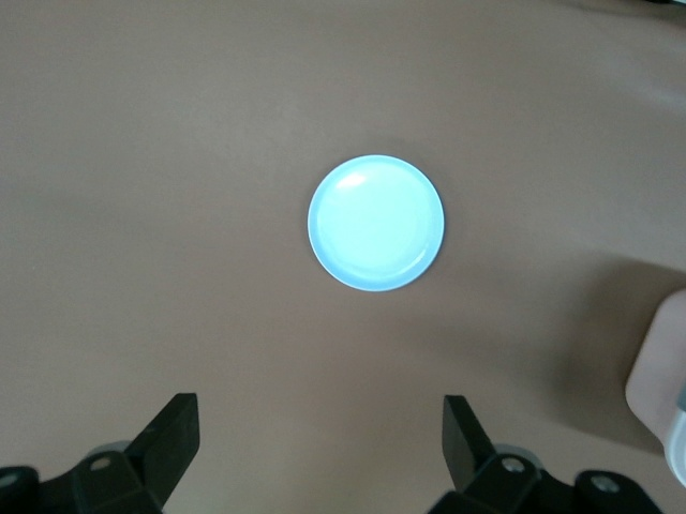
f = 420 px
Query: Distance from the blue plate at pixel (375, 223) to the point at (324, 262)? A rough figure will do.
Result: My estimate is 9 centimetres.
Query: Let me know the depth of the point at (402, 138). A rough figure will do.
Result: Close to 57 centimetres.
Query: What's the range from the camera to the blue plate at pixel (375, 223)? A rough figure will do.
Result: Approximately 59 centimetres.
Query: Depth estimate for the point at (136, 19), please. A rough figure will do.
Result: It's roughly 59 centimetres from the lens.
Query: Say the depth of the point at (324, 262). A rough figure will do.
Result: Looks like 59 centimetres.
Query: what depth is the point at (327, 20) at
A rough figure will do.
Result: 56 centimetres from the camera.
Query: What's the camera's distance to the point at (222, 179)? A rough figure will do.
Result: About 60 centimetres.
